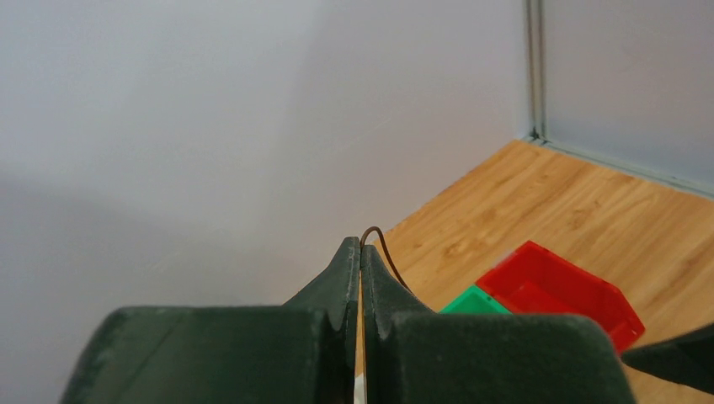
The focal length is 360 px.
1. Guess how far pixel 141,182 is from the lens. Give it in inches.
Pixel 141,182 sits about 20.5 inches away.
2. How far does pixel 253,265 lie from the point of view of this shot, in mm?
It's roughly 671 millimetres from the lens.
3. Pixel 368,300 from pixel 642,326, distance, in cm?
53.9 centimetres
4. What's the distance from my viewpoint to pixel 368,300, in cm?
Approximately 8.9 centimetres.
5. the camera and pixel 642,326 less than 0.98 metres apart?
Yes
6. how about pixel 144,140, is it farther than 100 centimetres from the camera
No
